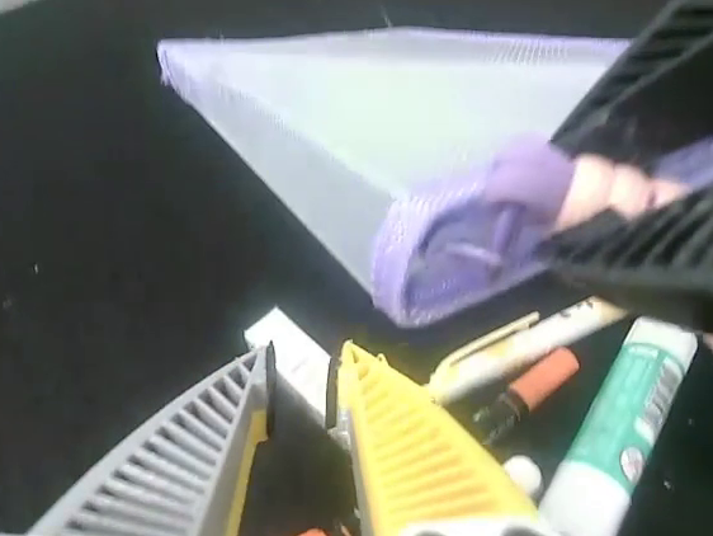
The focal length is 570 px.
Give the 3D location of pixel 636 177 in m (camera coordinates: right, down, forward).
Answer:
(0.048, -0.016, 0.101)

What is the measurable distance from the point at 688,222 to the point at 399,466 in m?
0.06

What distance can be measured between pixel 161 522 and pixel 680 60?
104mm

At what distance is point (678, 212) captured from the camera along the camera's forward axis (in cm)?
8.2

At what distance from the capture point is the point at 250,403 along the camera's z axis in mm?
119

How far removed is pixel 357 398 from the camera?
116 mm

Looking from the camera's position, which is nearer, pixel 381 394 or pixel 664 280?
pixel 664 280

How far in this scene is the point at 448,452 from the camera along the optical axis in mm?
95

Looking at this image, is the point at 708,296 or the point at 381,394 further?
the point at 381,394

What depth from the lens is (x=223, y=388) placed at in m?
0.12

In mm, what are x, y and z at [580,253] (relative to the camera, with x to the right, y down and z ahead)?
(37, -2, 95)

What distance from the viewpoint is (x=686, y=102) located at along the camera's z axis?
9.6cm

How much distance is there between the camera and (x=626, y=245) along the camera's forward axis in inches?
3.42

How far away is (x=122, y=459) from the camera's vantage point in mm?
92

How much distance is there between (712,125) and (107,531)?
11.8cm

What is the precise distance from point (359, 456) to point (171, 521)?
33 mm
